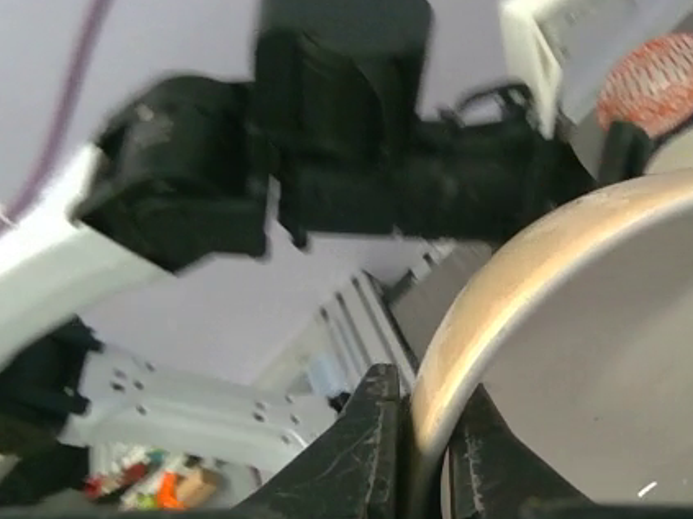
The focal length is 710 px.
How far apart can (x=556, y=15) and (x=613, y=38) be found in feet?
1.893

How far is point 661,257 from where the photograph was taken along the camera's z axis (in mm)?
143

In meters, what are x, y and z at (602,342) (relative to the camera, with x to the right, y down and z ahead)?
(0.058, 0.019, 0.155)

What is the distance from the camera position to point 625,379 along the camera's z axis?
0.159 metres

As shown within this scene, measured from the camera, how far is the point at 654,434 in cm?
16.3

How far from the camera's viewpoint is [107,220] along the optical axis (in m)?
0.335

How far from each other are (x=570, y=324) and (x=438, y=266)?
669 mm

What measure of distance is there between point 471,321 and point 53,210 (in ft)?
0.975

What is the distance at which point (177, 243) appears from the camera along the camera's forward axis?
1.106 ft

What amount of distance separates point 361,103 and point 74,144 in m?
0.520

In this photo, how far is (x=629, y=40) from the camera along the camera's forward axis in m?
0.801

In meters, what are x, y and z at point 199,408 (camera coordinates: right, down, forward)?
(-0.106, 0.111, 0.537)

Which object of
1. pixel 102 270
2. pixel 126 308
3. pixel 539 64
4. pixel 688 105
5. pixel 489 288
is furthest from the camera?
pixel 126 308

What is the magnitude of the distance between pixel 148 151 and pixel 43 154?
0.461 m

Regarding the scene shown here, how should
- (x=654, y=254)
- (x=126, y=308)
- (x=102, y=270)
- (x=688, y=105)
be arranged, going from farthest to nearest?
1. (x=126, y=308)
2. (x=688, y=105)
3. (x=102, y=270)
4. (x=654, y=254)

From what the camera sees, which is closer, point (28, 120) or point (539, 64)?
point (539, 64)

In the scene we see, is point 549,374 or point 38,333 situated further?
point 38,333

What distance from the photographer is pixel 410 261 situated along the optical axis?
913 mm

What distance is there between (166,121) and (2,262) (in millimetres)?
123

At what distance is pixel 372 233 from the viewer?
1.113 feet

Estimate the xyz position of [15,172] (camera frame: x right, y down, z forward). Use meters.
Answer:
(-0.316, -0.082, 0.739)

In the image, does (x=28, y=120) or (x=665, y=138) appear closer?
(x=665, y=138)

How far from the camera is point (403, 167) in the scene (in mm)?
321
